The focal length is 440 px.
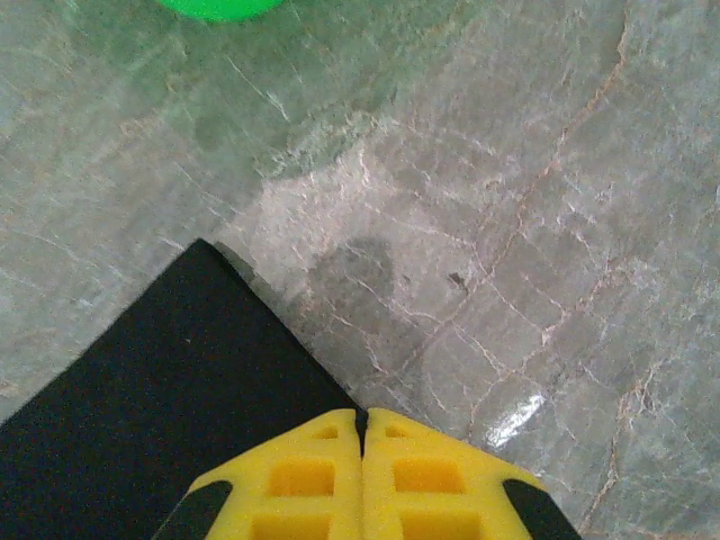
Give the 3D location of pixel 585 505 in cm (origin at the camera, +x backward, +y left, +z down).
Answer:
(-16.1, -8.1, 8.8)

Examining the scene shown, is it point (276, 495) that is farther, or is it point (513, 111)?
point (513, 111)

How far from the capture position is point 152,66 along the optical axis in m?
0.156

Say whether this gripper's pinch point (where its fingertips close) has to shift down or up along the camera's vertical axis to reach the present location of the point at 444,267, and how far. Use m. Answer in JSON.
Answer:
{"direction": "up", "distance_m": 0.035}

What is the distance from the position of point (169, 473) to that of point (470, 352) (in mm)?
112

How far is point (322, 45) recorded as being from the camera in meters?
0.158

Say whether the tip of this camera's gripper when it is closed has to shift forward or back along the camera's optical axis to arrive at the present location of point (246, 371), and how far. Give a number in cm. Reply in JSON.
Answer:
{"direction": "forward", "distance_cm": 5.7}

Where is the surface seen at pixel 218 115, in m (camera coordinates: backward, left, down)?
(-0.157, 0.052, -0.054)

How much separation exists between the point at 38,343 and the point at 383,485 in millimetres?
150

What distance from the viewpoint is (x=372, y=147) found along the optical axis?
15.9 cm

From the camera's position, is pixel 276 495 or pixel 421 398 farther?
pixel 421 398

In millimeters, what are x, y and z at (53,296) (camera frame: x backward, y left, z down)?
(-155, 111, 11)

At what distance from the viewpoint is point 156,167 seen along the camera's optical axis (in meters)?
0.156

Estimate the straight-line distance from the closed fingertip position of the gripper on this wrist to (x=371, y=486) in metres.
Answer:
0.031

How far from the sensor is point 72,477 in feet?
0.484

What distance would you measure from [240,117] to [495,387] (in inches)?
5.29

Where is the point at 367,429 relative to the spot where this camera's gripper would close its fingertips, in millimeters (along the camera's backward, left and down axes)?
(13, 0, -5)

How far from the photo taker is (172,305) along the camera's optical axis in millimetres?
151

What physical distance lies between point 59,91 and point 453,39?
14.3 cm

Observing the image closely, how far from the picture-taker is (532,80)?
161 millimetres

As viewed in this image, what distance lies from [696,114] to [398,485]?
176 mm

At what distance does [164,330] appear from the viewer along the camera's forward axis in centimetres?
15.0

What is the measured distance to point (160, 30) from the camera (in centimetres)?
15.6

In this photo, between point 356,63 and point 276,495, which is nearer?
point 276,495

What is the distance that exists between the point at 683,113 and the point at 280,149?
0.150 meters
